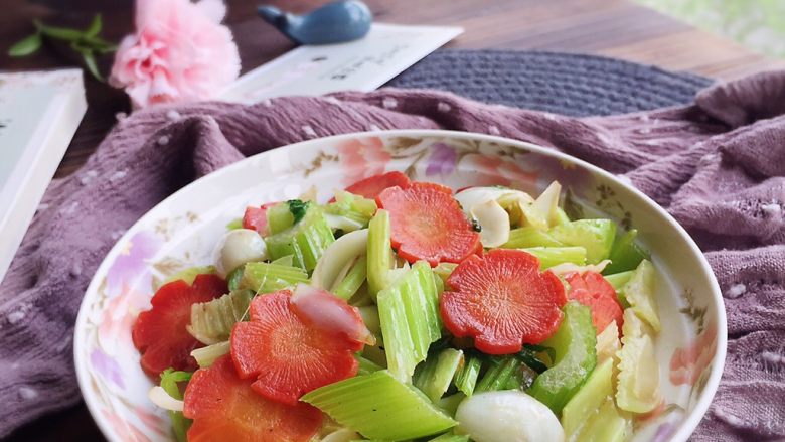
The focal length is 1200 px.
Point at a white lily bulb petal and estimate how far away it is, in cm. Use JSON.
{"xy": [330, 313], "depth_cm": 41.8}
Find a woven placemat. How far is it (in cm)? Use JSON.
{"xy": [553, 80], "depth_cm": 67.1}
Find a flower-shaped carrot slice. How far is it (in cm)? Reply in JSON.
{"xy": [294, 347], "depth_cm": 41.7}
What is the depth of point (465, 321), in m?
0.421
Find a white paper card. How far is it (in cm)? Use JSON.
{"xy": [341, 63], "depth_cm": 68.9}
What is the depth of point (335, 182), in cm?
53.0
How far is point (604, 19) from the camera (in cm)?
75.6
